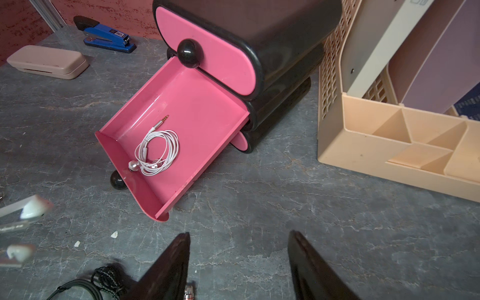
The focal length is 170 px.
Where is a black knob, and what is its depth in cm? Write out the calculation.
Location: (190, 53)
Opposite edges: (177, 53), (202, 53)
Apparent size = 202 - 177 = 25 px
Physical size ≈ 2.9 cm
Depth = focal length · physical size / apparent size = 170 · 2.9 / 25 = 19.7 cm
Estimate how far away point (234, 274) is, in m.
0.218
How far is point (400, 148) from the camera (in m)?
0.220
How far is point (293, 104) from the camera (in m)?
0.322
